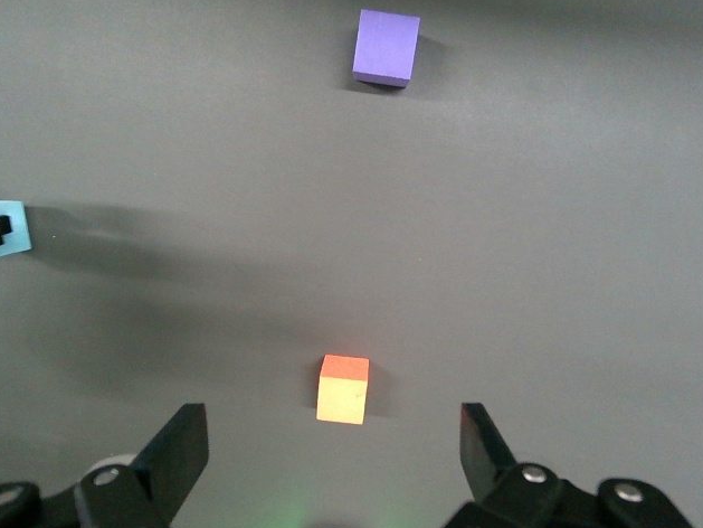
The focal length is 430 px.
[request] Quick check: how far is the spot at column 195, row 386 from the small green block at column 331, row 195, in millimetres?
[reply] can't see any small green block
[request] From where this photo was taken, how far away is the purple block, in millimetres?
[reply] 445
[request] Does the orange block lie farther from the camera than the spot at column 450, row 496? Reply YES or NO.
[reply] NO
